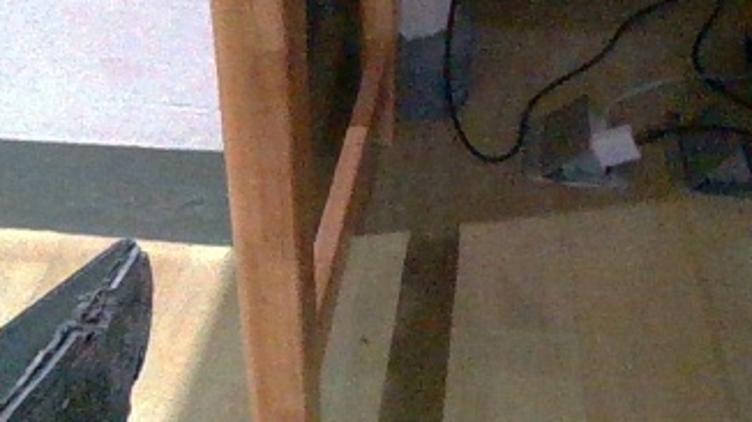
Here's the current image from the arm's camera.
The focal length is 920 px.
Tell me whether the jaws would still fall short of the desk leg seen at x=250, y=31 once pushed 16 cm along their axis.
yes
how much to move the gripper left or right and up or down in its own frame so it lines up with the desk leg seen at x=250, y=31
Shift 3.7 in left and 4.8 in down.
